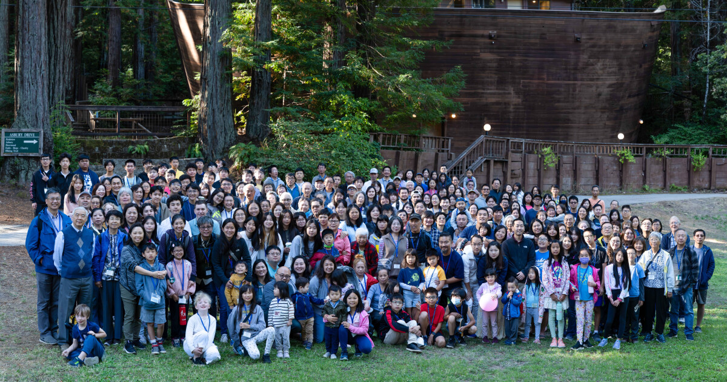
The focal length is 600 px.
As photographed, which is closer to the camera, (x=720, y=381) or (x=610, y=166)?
(x=720, y=381)

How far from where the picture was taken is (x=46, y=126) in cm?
1477

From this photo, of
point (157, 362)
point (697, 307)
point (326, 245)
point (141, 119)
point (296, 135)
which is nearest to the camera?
point (157, 362)

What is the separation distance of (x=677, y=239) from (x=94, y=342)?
25.2ft

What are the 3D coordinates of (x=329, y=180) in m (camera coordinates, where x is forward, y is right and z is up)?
(10.52, -0.59, 0.17)

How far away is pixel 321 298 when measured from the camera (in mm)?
7703

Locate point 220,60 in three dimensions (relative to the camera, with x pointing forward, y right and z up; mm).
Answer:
(15773, -3752, 3403)

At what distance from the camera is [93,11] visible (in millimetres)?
27891

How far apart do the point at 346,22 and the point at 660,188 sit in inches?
542

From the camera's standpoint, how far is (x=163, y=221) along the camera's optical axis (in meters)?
7.98

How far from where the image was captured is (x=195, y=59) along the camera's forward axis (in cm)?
1936

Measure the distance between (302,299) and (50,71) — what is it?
1391 centimetres

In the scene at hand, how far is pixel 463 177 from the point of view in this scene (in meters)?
18.2

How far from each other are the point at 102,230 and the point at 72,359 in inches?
59.5

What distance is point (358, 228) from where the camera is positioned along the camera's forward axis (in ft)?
28.4

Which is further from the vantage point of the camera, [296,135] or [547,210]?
[296,135]

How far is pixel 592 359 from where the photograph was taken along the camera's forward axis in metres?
7.39

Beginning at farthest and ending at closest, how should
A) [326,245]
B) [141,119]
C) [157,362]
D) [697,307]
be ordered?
[141,119] → [697,307] → [326,245] → [157,362]

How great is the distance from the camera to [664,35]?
32.4 meters

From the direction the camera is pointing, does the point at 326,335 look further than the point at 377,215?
No

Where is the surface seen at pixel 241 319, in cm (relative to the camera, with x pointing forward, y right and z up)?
(710, -144, -152)

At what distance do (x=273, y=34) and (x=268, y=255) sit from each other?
9.84 m

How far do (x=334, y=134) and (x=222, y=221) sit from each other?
7361mm
